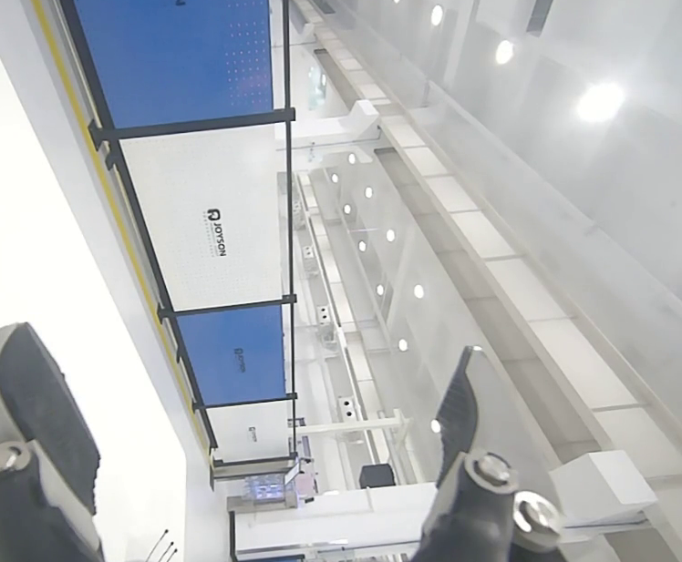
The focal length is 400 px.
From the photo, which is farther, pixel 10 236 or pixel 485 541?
pixel 10 236

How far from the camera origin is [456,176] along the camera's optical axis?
5.399 m

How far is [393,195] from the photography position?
19.666 feet

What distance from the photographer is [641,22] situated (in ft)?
11.481

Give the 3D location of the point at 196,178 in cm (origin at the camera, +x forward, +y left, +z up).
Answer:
(166.4, 63.3, 44.1)

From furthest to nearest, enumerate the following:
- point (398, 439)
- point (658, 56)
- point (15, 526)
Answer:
point (398, 439) > point (658, 56) > point (15, 526)

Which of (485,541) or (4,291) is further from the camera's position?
(4,291)

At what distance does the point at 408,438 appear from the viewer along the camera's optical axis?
16.612 feet

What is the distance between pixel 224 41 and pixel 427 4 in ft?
16.955

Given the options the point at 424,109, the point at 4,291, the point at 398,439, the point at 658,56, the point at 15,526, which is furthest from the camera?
the point at 424,109

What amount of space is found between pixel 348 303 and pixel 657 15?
3.811 m

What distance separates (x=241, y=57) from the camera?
53.62 inches

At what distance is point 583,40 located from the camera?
3.901m

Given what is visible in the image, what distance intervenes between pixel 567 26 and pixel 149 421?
456.8 cm

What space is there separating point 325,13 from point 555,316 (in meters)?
6.691

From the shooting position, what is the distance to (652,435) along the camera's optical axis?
11.355ft

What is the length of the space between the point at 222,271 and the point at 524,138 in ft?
11.977

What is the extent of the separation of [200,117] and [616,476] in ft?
10.857

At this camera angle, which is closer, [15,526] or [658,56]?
[15,526]

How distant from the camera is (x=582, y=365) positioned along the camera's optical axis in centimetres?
381.3

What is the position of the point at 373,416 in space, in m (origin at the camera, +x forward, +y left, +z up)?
(5.164, -0.319, -1.696)

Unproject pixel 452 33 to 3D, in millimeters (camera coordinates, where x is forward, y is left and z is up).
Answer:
(5249, -1145, 2810)

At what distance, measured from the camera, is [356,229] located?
6.336 metres
